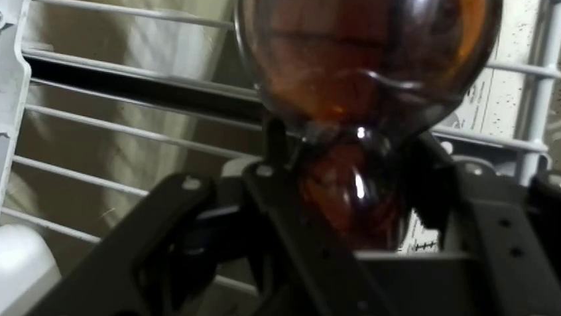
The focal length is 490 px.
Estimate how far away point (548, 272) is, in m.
0.082
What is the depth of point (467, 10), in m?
0.132
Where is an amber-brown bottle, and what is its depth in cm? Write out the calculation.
Position in the image: (371, 5)
Edges: (240, 42), (493, 42)
Apparent size = 493 - 240 = 253 px
True size ≈ 7.2 cm
Depth = focal length × true size / apparent size = 490 × 7.2 / 253 = 13.9 cm
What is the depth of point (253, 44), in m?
0.144
